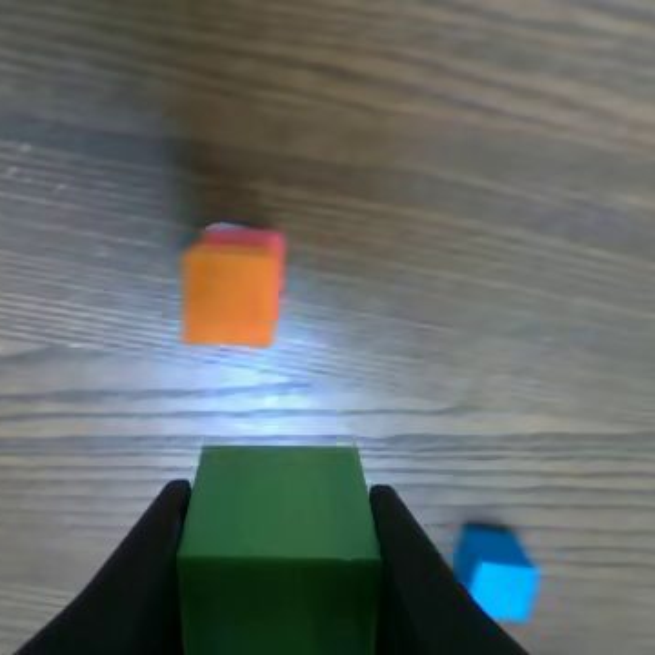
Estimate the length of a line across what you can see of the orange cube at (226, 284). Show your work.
Real size ≈ 3.2 cm
Edges: (180, 283), (282, 286)
Apparent size = √((282 - 180)² + (286 - 283)²) = 102 px
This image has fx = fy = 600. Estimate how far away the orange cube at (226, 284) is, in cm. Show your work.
Distance from the camera = focal length × real size / apparent size = 600 × 3.2 / 102 = 18.8 cm
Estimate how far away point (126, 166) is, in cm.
23.4
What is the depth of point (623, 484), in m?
0.26
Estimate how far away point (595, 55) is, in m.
0.22
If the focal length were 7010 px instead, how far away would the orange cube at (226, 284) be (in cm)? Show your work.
Distance from the camera = focal length × real size / apparent size = 7010 × 3.2 / 102 = 219.9 cm
